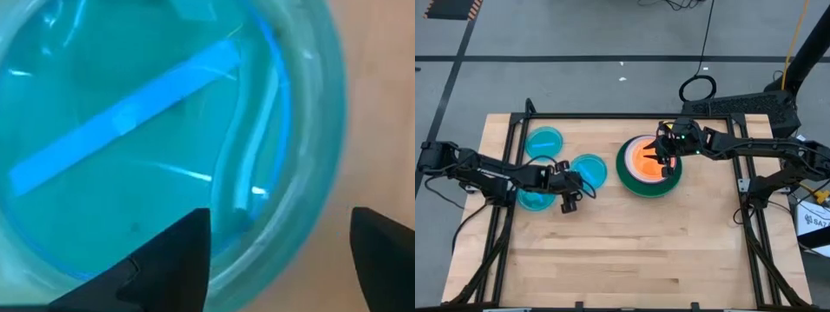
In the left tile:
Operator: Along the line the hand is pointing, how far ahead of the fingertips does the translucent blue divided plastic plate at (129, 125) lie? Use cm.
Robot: 3.5
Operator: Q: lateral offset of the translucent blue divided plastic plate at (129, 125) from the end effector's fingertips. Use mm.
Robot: 50 left
